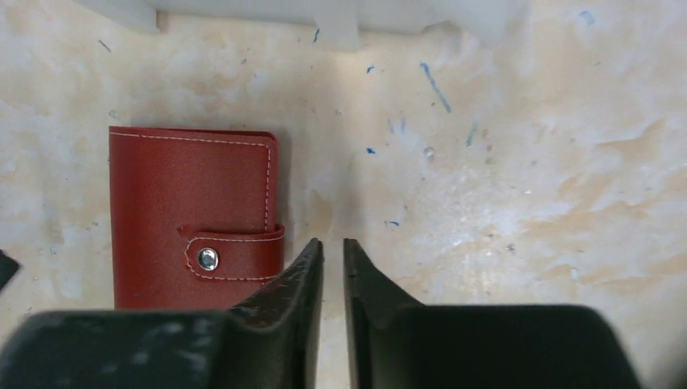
30 centimeters: is the surface at (60, 24) farther than that from the camera?
no
What's the camera depth reading for the surface at (651, 194)? Report lengths in cm. Roughly is fine.
15
Depth of the surface at (317, 203) from the viewer? Report lengths in cm. Roughly is fine.
16
